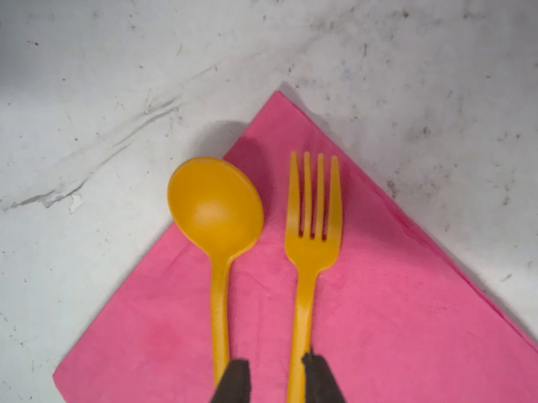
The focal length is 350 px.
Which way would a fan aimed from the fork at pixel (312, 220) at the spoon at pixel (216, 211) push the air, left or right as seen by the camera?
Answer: left
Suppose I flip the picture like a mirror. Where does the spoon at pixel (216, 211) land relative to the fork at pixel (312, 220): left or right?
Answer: right
